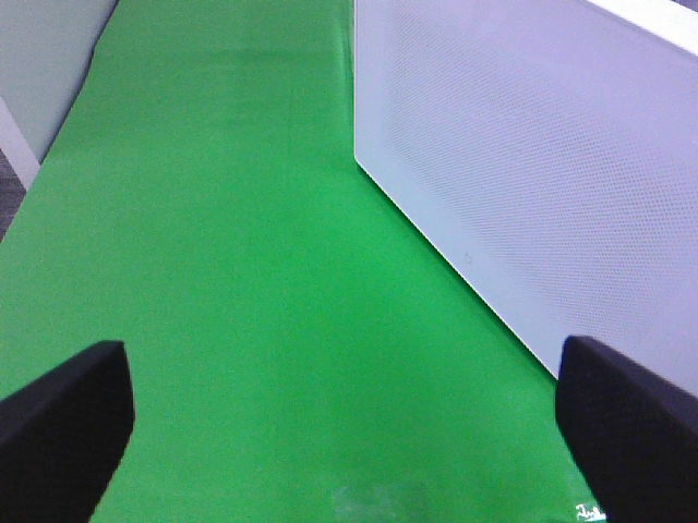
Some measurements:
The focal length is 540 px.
### Pixel x=364, y=499 is how far from the camera, in m?
Along the camera's viewing axis, pixel x=364, y=499 is 0.330 metres out.

### Pixel x=509, y=402 is how far from the camera, in m?
Along the camera's viewing axis, pixel x=509, y=402 is 0.369 metres out.

### Pixel x=460, y=146 is how far from the camera, in m?
Along the camera's viewing axis, pixel x=460, y=146 is 0.376 metres out.

### Pixel x=68, y=118 is how far from the camera, in m?
Along the camera's viewing axis, pixel x=68, y=118 is 0.627 metres out.

### Pixel x=269, y=63 is how far from the camera, in m?
Along the camera's viewing axis, pixel x=269, y=63 is 0.692 metres out.

### Pixel x=666, y=330 is how far from the camera, in m?
Along the camera's viewing axis, pixel x=666, y=330 is 0.279 metres out.

